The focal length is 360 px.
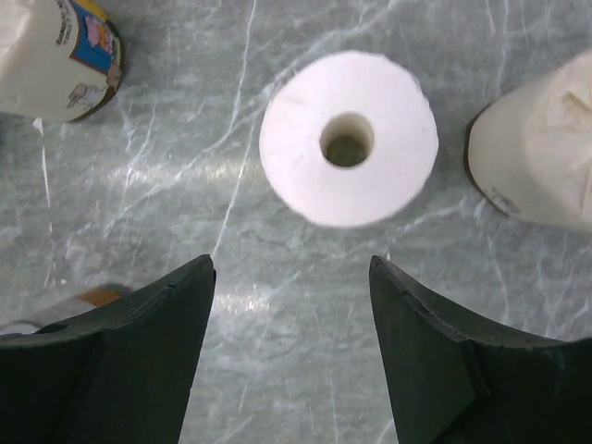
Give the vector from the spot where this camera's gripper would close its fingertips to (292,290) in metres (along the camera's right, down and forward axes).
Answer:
(-0.004, 0.049, 0.199)

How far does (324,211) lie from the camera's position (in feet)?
0.774

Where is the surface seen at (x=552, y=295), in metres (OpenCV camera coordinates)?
(0.225, 0.068, 0.324)

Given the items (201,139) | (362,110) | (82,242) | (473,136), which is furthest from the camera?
(82,242)

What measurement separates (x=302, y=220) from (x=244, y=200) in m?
0.058

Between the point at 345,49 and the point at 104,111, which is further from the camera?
the point at 104,111

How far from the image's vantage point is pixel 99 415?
70mm

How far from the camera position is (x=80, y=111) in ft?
1.092

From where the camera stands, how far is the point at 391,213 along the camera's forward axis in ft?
0.762

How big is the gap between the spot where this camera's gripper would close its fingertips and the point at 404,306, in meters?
0.064

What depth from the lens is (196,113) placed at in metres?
0.341

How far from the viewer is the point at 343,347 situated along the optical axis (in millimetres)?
348

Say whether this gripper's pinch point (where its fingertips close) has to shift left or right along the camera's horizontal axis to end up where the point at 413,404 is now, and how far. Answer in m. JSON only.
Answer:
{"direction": "right", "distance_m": 0.032}

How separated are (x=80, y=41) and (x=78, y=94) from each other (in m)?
0.049

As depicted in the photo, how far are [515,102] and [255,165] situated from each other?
0.698 feet

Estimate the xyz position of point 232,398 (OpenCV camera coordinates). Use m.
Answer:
(-0.071, 0.180, 0.366)

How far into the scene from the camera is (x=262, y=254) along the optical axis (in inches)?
13.69

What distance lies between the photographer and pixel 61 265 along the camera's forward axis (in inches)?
14.61

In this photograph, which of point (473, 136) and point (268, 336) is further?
point (268, 336)

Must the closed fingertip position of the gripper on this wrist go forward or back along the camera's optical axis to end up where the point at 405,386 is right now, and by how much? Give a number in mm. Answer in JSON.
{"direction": "back", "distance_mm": 55}

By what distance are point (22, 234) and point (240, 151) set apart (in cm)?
24.8

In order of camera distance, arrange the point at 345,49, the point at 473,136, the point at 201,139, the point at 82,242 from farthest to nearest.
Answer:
the point at 82,242 → the point at 201,139 → the point at 345,49 → the point at 473,136

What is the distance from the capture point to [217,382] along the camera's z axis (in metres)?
0.366

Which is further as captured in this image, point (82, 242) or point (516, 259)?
point (82, 242)

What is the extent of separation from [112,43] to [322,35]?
0.186 m

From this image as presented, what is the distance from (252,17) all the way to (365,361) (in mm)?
338

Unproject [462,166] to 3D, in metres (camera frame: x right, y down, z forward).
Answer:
(0.142, -0.048, 0.321)
